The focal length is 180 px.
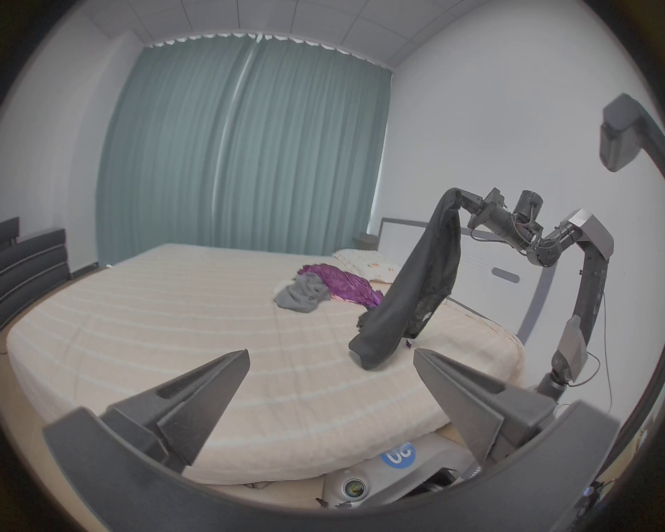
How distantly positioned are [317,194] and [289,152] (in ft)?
1.680

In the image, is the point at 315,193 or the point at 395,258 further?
the point at 315,193

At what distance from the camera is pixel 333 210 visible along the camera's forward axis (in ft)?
6.267

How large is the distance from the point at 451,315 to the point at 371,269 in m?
0.550

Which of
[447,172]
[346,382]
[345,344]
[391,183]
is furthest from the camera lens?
[391,183]

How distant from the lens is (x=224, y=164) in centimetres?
143.0

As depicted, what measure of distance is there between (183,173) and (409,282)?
209.4cm

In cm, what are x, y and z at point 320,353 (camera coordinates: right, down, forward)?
(-3.2, 23.6, 45.2)

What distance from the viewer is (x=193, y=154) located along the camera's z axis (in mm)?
1294

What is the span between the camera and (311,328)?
55.4cm

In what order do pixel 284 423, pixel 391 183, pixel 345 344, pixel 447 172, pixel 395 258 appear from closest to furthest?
pixel 284 423, pixel 345 344, pixel 447 172, pixel 395 258, pixel 391 183

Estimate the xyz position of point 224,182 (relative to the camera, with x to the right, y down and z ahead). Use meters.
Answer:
(-1.041, -0.811, 1.480)

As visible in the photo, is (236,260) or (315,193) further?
(315,193)

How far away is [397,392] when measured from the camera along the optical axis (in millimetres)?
350

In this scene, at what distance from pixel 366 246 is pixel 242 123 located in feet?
5.886

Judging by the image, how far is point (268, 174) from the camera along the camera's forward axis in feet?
5.213

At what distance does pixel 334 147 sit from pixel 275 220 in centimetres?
99.4

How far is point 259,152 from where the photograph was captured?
149.5 cm

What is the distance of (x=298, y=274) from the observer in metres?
0.839

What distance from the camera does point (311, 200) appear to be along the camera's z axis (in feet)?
5.867

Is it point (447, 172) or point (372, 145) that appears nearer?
point (447, 172)

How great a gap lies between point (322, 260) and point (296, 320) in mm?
934

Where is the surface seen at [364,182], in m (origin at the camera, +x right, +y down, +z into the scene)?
(0.372, -0.948, 1.910)
